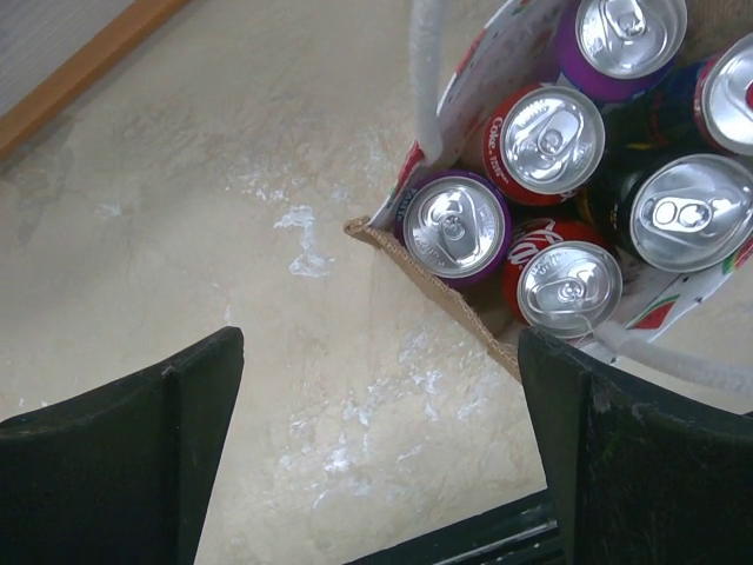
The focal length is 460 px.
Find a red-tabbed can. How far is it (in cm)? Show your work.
Pixel: (560, 271)
Endpoints: (508, 255), (619, 299)
Size in pixels = √((619 − 508)² + (299 − 255)²) = 119 px
True size ≈ 6.1 cm
Depth = focal length × true size / size in pixels = 460 × 6.1 / 119 = 23.6 cm
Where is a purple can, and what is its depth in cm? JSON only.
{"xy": [618, 46], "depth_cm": 22.9}
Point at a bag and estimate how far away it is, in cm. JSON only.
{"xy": [502, 58], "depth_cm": 23.8}
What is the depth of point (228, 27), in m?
0.358
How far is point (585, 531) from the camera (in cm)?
10.2
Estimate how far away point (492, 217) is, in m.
0.245
